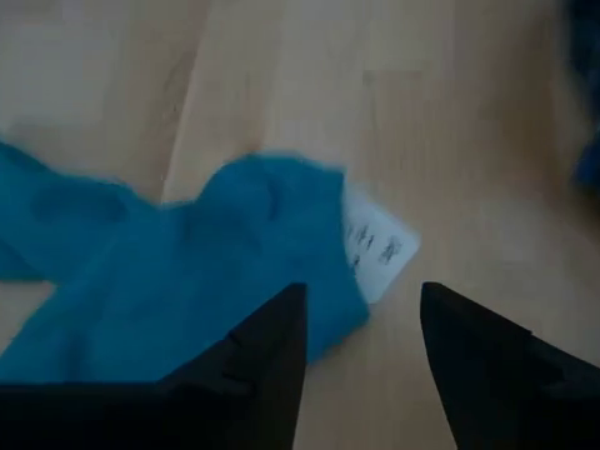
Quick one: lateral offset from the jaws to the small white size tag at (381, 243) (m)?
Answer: Right: 0.015m.
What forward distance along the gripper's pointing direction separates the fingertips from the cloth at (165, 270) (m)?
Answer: 0.041m.
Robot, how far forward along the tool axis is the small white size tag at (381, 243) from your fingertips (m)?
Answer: 0.069m.
